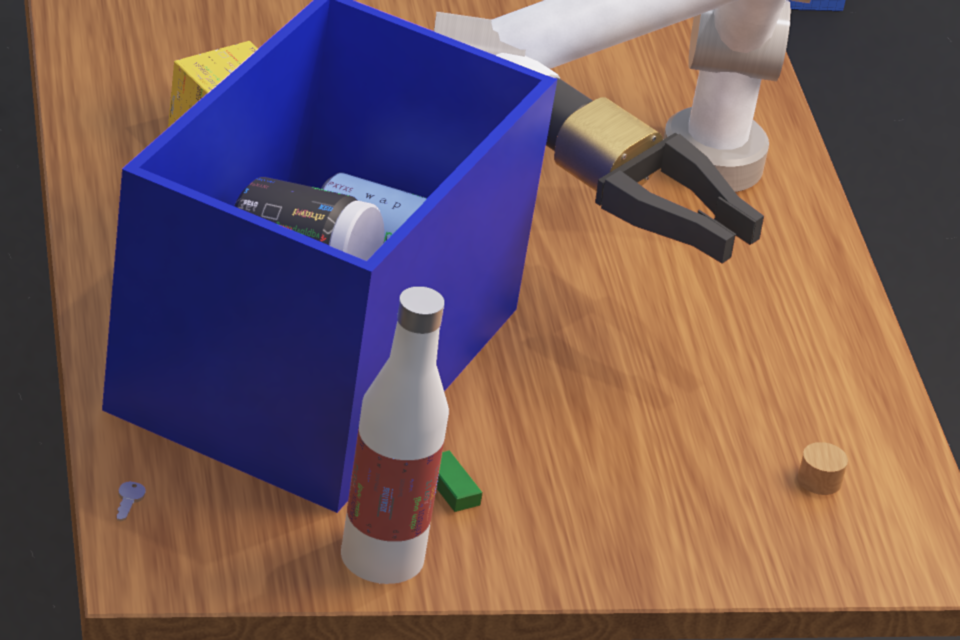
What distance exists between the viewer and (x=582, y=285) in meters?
2.66

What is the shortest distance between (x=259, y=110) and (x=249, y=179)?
0.203ft

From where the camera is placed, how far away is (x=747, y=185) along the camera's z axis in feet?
9.15

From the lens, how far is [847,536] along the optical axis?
245.1cm

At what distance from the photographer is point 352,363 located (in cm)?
231.3

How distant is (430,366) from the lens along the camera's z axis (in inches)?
88.44

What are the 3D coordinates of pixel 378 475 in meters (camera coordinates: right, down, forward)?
(-0.070, 0.108, 2.283)

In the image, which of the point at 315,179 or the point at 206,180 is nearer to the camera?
the point at 206,180

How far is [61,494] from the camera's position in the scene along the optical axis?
3309 millimetres

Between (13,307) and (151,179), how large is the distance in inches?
49.51

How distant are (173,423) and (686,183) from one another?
444mm

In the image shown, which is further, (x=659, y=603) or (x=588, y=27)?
(x=588, y=27)

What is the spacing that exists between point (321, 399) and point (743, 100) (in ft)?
1.89

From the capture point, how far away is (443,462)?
2433 millimetres

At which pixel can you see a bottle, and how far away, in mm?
(398, 450), 2266 mm

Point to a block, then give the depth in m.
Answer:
(457, 484), 2.415 m

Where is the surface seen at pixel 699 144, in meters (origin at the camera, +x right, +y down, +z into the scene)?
(0.185, -0.148, 2.778)

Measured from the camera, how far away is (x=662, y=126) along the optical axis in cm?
285.6

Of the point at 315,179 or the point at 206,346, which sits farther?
the point at 315,179
